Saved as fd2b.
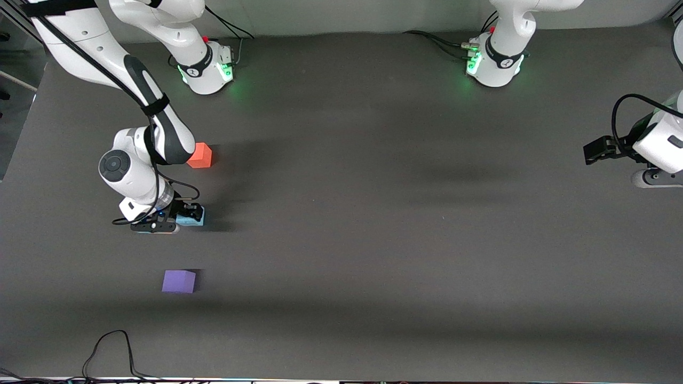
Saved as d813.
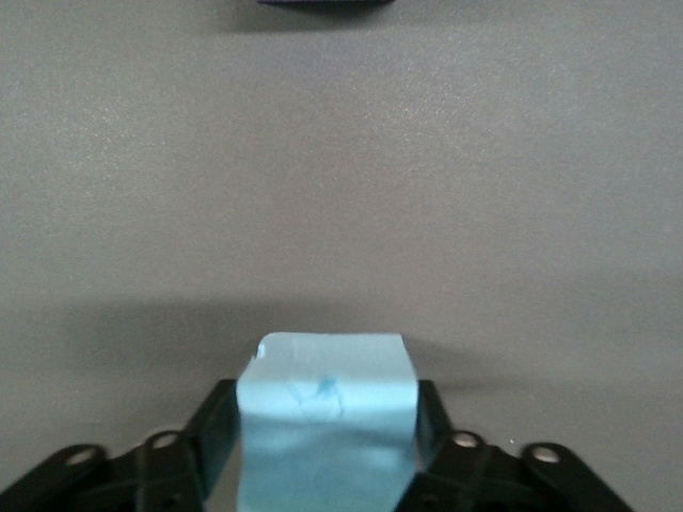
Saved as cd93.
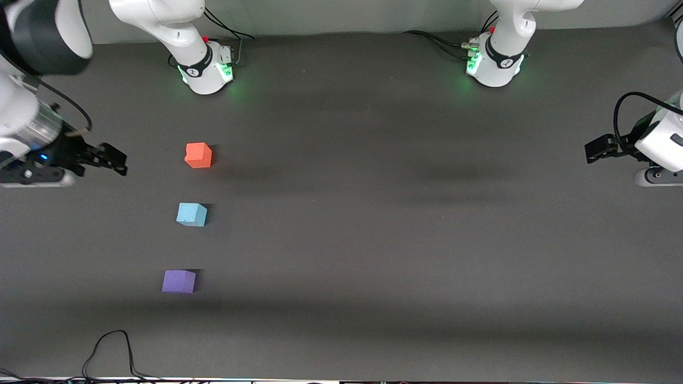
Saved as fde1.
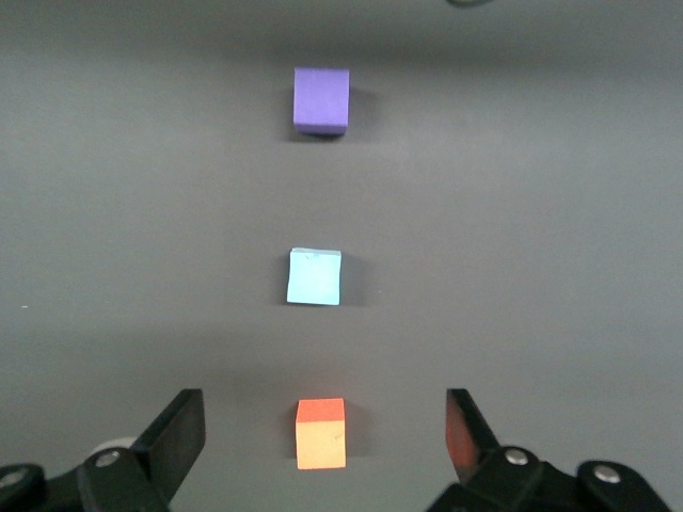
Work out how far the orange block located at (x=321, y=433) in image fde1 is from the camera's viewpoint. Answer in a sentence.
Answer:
The camera is 0.516 meters from the orange block located at (x=321, y=433) in image fde1.
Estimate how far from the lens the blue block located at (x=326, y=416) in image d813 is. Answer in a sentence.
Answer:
It's roughly 0.135 meters from the lens.
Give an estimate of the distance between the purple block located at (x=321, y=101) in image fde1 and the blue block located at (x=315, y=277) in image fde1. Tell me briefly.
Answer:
Around 0.206 meters.
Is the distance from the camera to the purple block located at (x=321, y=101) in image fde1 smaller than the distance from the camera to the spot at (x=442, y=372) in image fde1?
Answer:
yes
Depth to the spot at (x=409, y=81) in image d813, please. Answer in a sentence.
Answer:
It's about 0.185 meters away.
